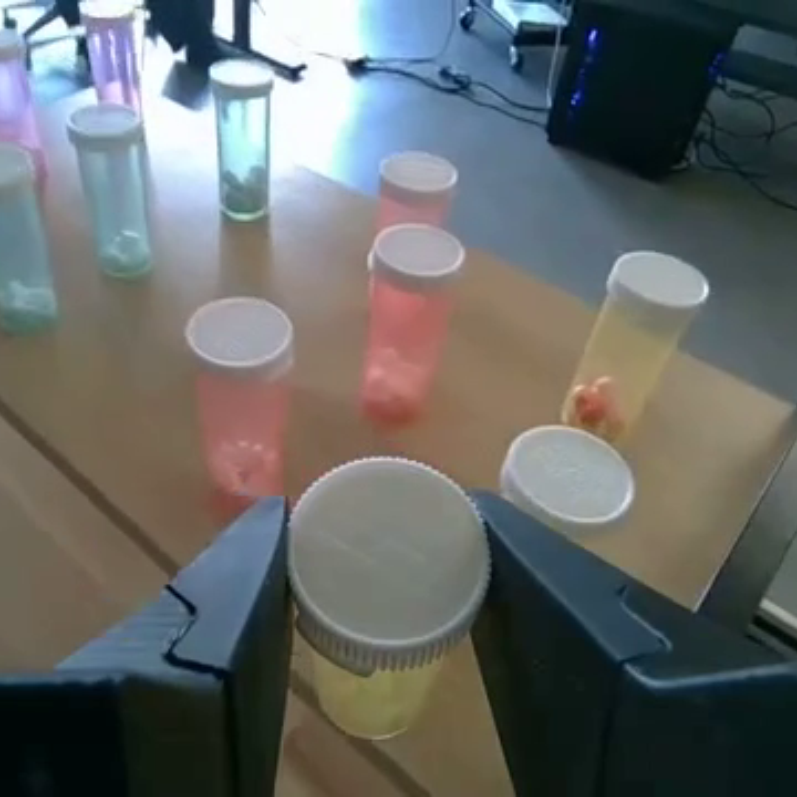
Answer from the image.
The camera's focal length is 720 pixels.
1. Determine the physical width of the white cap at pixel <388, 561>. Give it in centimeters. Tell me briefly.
Measured across, the white cap at pixel <388, 561> comes to 2.5cm.
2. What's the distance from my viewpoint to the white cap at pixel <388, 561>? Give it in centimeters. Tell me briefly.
The z-distance from the camera to the white cap at pixel <388, 561> is 8.9cm.
